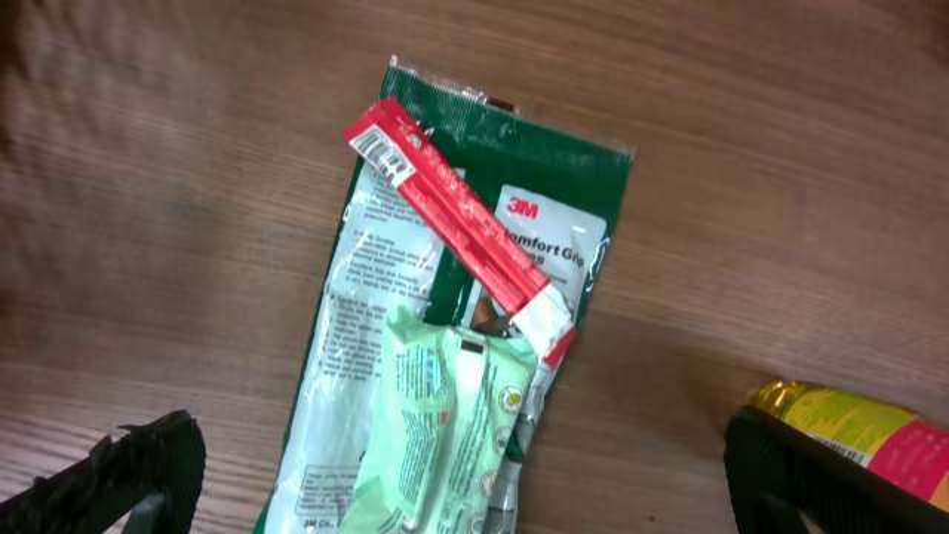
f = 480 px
**Question:** Would cropping away the left half of this picture keep the small bottle near (881,435) in view?
A: yes B: no
**Answer:** A: yes

**Question:** Dragging the mouse pointer from the small bottle near (881,435) to the green packet near (455,371) in this image, which way would it move, right or left?
A: left B: right
**Answer:** A: left

